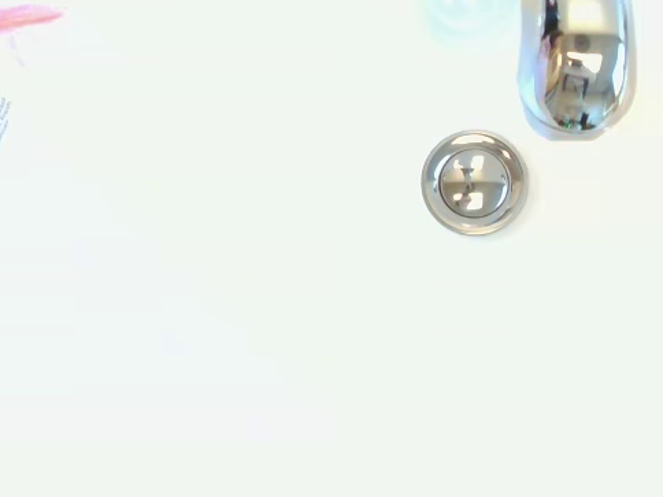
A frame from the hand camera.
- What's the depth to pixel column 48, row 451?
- approx. 488 millimetres
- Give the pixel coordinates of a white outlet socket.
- can't see any white outlet socket
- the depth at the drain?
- approx. 460 millimetres
